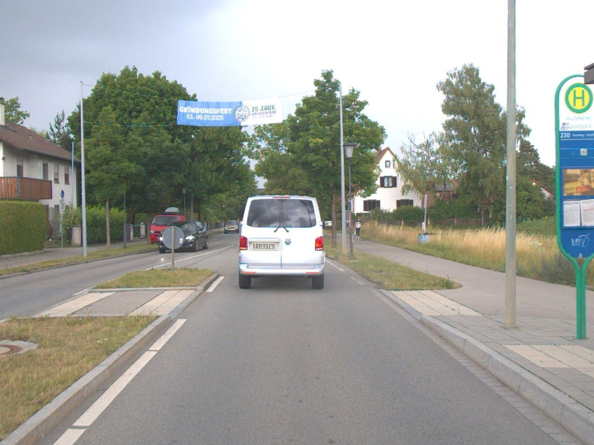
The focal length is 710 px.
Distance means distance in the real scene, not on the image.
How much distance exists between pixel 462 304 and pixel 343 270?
8644 mm

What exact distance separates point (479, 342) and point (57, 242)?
38.3 meters

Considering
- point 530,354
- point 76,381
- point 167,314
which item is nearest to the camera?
point 76,381

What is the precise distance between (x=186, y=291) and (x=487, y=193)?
6405 cm

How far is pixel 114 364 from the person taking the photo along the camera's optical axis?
691 centimetres

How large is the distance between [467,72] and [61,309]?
72273mm

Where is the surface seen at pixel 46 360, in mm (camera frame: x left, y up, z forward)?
(2621, -1376, 7380)

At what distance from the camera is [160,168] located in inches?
1583

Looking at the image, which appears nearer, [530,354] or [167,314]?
[530,354]

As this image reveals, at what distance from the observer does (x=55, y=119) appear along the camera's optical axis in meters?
59.0

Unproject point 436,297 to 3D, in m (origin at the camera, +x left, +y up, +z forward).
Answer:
(-2.65, -1.36, 13.48)

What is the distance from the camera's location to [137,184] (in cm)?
3392

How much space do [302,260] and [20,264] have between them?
1469 centimetres

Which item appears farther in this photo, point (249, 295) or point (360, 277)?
point (360, 277)

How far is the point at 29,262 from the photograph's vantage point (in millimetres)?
26652

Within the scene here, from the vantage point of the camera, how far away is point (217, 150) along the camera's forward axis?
57497 mm

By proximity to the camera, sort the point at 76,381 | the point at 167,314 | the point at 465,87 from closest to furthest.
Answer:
the point at 76,381 → the point at 167,314 → the point at 465,87

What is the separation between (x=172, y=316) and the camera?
11.0m

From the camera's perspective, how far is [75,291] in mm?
15424

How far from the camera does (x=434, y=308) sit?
11882 millimetres

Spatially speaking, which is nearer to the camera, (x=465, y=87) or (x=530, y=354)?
(x=530, y=354)

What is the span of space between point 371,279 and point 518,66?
9120 mm

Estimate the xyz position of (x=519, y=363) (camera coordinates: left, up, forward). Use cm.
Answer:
(-213, -129, 680)
